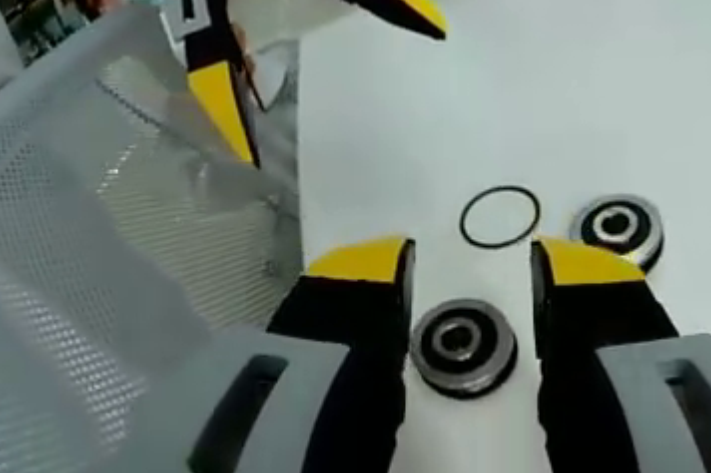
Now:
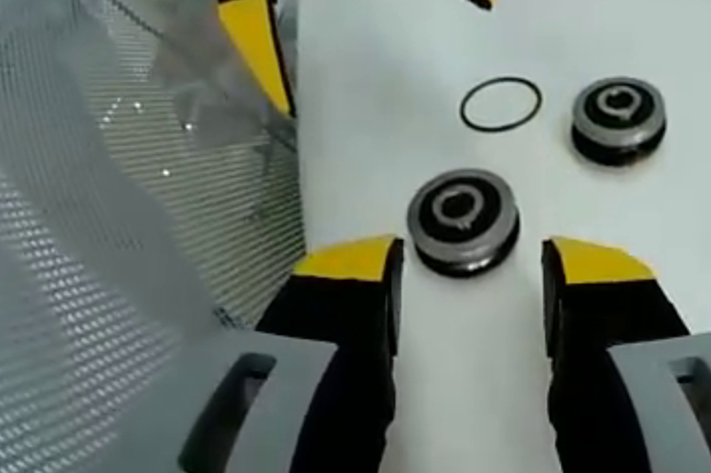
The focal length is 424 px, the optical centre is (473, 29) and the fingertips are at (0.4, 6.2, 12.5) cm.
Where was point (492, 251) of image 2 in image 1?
[492, 377]
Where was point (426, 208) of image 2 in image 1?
[427, 340]
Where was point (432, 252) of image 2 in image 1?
[436, 381]
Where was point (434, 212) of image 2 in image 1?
[434, 345]
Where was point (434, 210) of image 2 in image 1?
[434, 343]
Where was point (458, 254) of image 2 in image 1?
[460, 383]
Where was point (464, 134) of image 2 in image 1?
[464, 251]
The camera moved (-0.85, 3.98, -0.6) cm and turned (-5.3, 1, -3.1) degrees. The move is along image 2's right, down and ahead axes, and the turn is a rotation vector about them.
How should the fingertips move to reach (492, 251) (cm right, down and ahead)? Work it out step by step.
In image 1: (492, 377)
Lens distortion: too large to triangulate
Depth ≈ 13.3 cm
Right of the camera ≈ 0.7 cm
Down from the camera ≈ 7.7 cm
From the fingertips = (right, down, depth) - fingertips = (0.7, 7.7, 13.3) - (0.4, 6.2, 12.5) = (0.3, 1.5, 0.8) cm
Between the fingers? maybe
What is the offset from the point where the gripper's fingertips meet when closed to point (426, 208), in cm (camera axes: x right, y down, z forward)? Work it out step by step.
In image 1: (427, 340)
Lens distortion: too large to triangulate
Depth ≈ 15.0 cm
Right of the camera ≈ -1.8 cm
Down from the camera ≈ 6.8 cm
From the fingertips = (right, down, depth) - fingertips = (-1.8, 6.8, 15.0) - (0.4, 6.2, 12.5) = (-2.2, 0.6, 2.5) cm
Between the fingers? no
